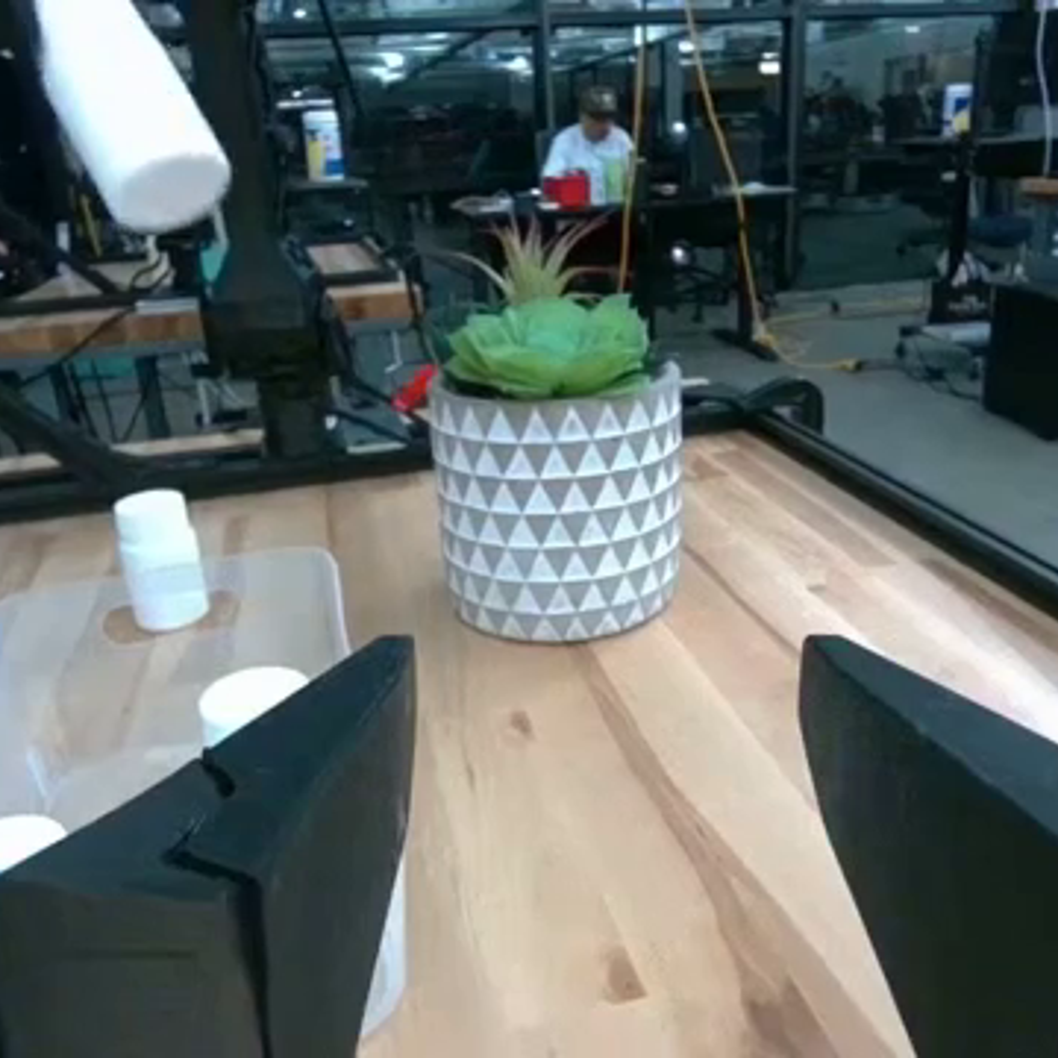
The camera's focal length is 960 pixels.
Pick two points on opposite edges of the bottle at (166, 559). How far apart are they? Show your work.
Physical size ≈ 4.0 cm
Edges: (121, 567), (197, 554)
Size in pixels = √((197 - 121)² + (567 - 554)²) = 77 px
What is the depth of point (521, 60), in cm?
392.1
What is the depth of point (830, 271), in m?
4.49
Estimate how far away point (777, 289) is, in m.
4.53
